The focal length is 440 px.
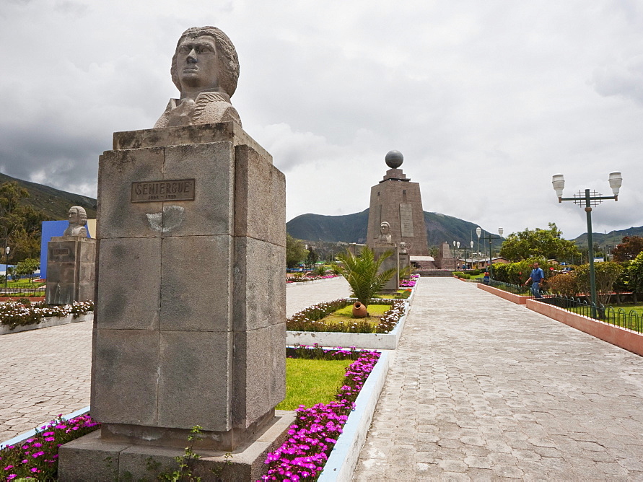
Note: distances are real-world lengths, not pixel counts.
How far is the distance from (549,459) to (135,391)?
3483 mm

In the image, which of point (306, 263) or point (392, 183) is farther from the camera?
point (306, 263)

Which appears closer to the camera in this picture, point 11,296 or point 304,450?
point 304,450

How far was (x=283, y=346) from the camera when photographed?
3798 mm

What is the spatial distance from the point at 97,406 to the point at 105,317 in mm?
650

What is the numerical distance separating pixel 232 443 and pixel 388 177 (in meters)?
52.5

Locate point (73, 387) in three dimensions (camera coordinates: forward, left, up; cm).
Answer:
(604, 342, -202)

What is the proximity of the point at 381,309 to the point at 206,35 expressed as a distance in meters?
11.1

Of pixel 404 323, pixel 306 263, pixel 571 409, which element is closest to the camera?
pixel 571 409

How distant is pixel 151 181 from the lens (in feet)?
10.5

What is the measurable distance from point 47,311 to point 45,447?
10398 millimetres

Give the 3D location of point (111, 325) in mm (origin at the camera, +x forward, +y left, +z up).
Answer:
(3197, 1538, -616)

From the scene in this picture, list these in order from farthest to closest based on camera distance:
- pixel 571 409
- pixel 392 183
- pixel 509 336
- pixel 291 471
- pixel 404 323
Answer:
pixel 392 183 → pixel 404 323 → pixel 509 336 → pixel 571 409 → pixel 291 471

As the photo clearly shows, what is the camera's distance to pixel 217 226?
305 cm

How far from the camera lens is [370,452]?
158 inches

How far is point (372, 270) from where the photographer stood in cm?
1161

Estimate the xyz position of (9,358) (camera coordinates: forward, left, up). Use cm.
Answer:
(798, 572, -215)

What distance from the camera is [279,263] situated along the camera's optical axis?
3806 mm

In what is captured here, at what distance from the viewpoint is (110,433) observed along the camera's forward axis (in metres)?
3.20

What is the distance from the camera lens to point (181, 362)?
3.05m

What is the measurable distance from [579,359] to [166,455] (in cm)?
727

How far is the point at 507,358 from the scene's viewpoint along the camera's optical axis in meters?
7.71

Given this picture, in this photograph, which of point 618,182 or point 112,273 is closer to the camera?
point 112,273
